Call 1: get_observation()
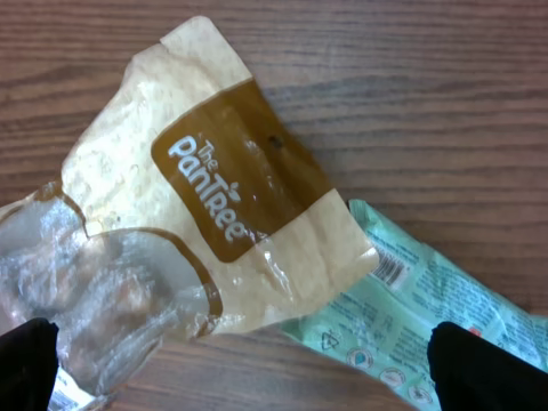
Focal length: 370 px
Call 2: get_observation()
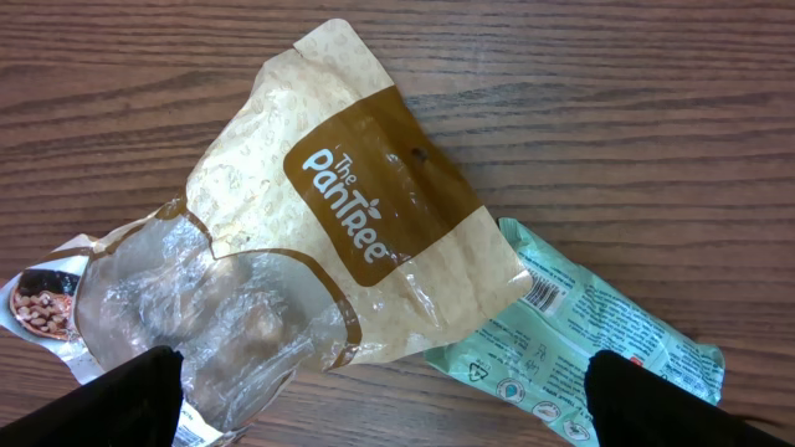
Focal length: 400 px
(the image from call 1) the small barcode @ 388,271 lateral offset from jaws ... Right: 0.07 m.
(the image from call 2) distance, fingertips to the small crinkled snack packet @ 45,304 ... 0.20 m.
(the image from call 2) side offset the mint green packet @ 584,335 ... Right: 0.09 m.
